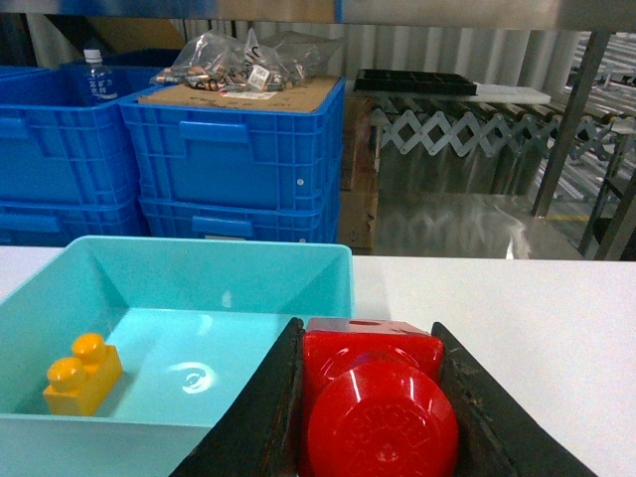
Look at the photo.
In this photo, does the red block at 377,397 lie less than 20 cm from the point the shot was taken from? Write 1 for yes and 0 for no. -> 1
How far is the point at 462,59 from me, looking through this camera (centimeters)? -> Approximately 189.6 cm.
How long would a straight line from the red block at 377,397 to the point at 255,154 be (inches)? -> Approximately 22.7 in.
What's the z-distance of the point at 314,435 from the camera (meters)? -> Approximately 0.069 m.
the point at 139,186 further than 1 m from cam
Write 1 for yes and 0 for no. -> 0
